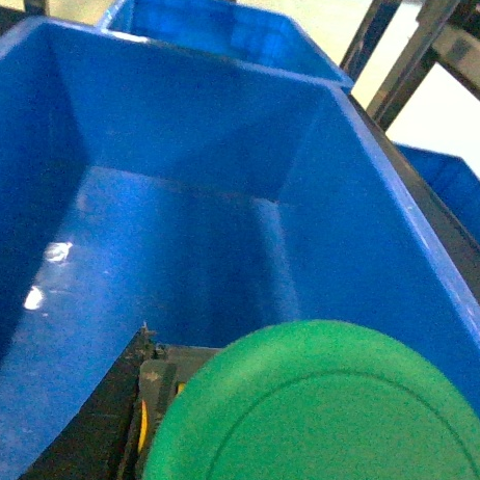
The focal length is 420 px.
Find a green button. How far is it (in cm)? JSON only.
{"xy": [327, 418], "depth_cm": 6.0}
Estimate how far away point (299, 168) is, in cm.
51.7
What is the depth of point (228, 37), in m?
0.85
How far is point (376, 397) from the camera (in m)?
0.06
